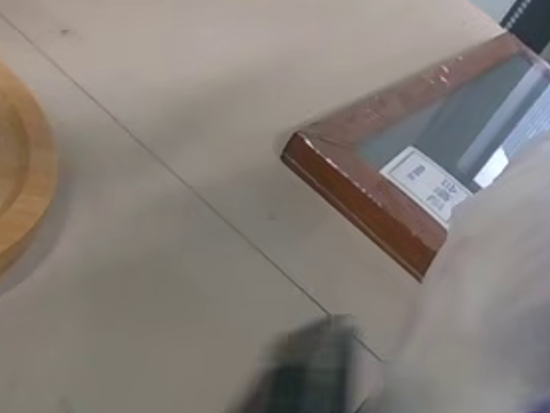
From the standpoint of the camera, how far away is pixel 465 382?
0.242ft

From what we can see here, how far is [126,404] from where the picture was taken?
19.6 centimetres

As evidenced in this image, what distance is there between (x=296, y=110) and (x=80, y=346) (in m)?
0.170

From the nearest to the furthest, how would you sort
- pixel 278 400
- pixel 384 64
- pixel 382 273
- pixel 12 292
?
pixel 278 400, pixel 12 292, pixel 382 273, pixel 384 64

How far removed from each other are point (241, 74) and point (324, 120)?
43mm

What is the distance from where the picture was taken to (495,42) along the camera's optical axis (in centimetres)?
50.4

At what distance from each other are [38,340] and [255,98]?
165 millimetres

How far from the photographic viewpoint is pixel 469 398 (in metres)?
0.072

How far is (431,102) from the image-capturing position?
0.388m

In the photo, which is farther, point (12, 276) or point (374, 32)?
point (374, 32)

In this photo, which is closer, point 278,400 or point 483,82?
point 278,400

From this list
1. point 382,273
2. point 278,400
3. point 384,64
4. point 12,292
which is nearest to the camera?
point 278,400

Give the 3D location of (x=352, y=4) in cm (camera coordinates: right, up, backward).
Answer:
(4.5, 11.5, -45.3)

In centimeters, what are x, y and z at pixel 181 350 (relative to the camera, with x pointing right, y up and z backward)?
(-2.5, -3.9, -21.7)

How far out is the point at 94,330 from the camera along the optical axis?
20.9cm

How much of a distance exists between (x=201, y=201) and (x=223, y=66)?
94 mm

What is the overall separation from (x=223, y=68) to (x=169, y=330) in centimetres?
15.4

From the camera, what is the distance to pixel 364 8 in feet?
1.501

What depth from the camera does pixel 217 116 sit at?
0.313 metres

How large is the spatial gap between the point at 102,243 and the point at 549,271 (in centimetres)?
17.2

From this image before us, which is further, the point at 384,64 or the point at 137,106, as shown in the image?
the point at 384,64

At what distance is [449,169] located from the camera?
1.119ft

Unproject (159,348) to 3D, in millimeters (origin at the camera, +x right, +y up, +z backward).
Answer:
(-30, -38, -214)
